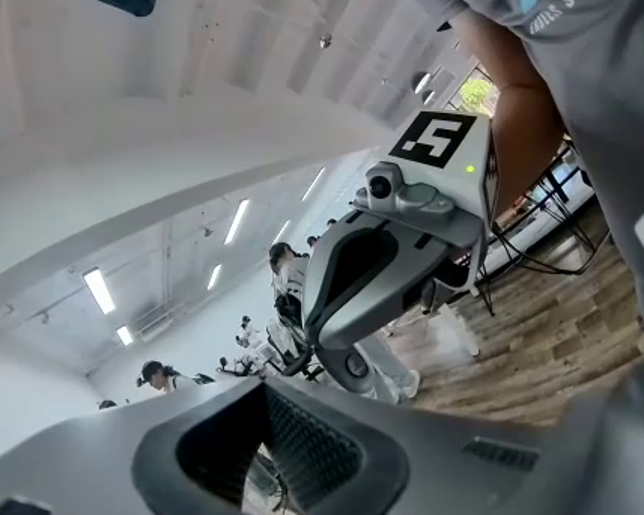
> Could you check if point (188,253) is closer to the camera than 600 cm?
yes
